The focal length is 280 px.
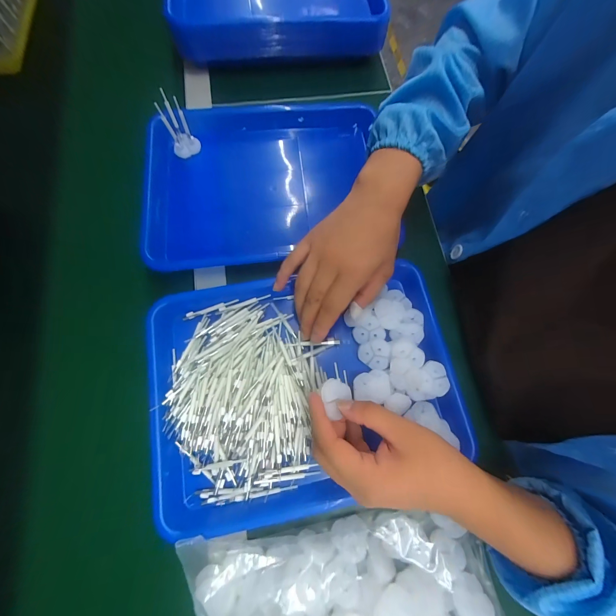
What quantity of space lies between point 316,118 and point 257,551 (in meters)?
0.546

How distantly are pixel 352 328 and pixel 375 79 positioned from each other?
1.509 ft

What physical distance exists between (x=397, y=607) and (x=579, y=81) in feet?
1.483

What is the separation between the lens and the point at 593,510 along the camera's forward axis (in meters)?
0.228

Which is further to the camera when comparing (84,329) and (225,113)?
(84,329)

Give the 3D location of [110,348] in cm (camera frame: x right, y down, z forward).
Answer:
(-51.3, 10.6, 72.8)

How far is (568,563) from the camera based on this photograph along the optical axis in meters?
0.208

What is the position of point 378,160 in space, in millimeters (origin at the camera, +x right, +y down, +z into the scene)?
(74, -155, 295)

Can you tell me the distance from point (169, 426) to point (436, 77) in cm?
43.5

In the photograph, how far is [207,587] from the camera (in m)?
0.246

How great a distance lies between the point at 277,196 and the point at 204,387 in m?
0.278

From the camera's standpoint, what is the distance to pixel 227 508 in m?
0.286

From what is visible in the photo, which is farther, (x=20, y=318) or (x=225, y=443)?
(x=20, y=318)

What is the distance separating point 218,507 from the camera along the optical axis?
28.8cm

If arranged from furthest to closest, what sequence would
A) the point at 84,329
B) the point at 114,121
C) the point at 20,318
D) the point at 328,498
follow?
the point at 84,329 → the point at 20,318 → the point at 114,121 → the point at 328,498

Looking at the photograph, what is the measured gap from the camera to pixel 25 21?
18.30 inches

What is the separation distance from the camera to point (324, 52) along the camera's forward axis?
44.8cm

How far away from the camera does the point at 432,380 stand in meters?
0.311

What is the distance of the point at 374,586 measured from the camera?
25.6cm

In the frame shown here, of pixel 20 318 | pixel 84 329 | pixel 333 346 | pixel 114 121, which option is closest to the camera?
pixel 333 346

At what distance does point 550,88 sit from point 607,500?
32.9cm

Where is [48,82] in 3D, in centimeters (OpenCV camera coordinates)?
(-44.3, -38.5, 47.9)

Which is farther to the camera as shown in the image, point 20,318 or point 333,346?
point 20,318
